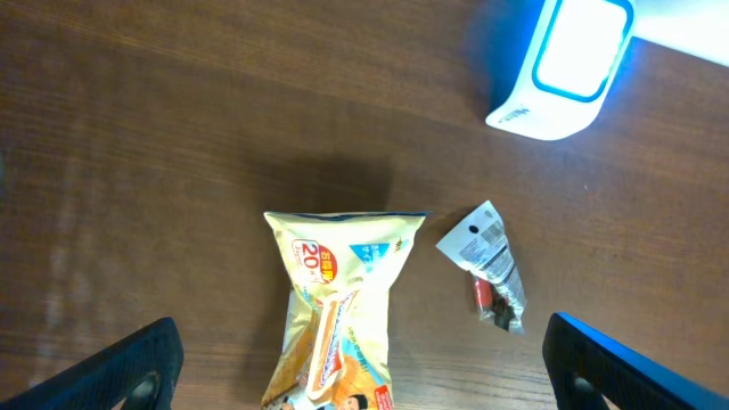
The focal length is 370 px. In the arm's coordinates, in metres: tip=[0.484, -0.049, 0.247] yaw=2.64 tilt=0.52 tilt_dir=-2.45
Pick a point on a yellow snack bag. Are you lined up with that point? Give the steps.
Yellow snack bag: pixel (345, 249)
Spot straight below the gripper: (313, 256)
Gap right in the picture ≈ 0.025 m
Gap up in the picture ≈ 0.004 m
Picture right, in the arm's axes = (cos(yaw), sin(yaw)) = (cos(2.64), sin(2.64)) = (-0.877, 0.481)
Picture up, in the arm's axes = (-sin(yaw), cos(yaw)) = (-0.481, -0.877)
Move = gap right × picture right + gap up × picture up = 0.025 × (-0.877, 0.481) + 0.004 × (-0.481, -0.877) = (-0.024, 0.009) m
New position = tip + move = (0.484, -0.049) + (-0.024, 0.009) = (0.460, -0.040) m
Length of the move = √((-0.024)² + 0.009²) = 0.026 m
Lined up (within 0.02 m)? 0.026 ≥ 0.02, so no
